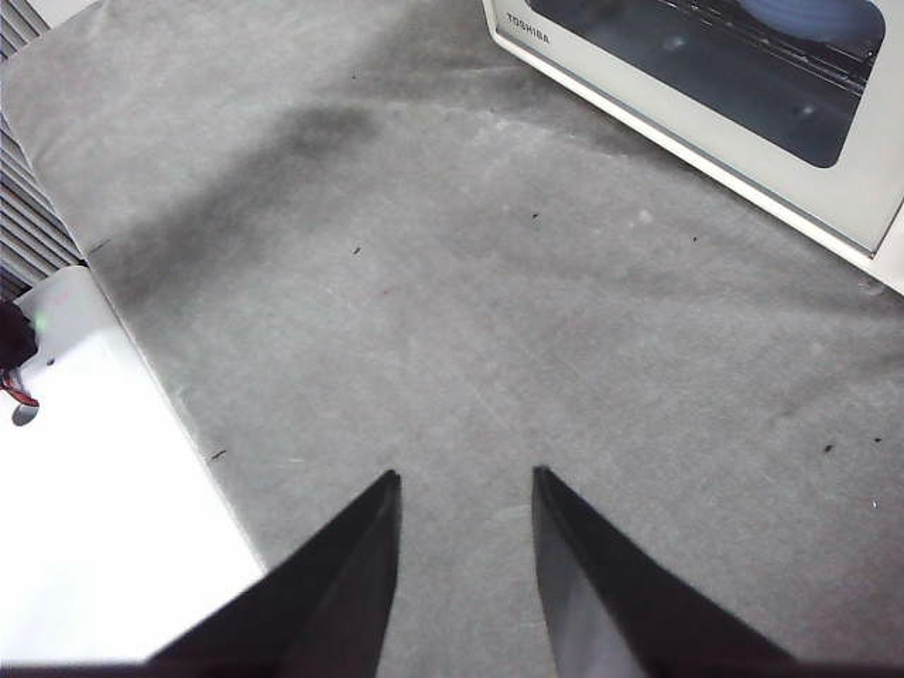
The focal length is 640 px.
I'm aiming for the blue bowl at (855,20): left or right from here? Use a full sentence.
Measured against the claw, the blue bowl at (855,20) lies right.
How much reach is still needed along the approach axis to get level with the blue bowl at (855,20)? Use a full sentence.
Projected onto the approach axis, the distance from the fingertips to the blue bowl at (855,20) comes to 16.3 cm.
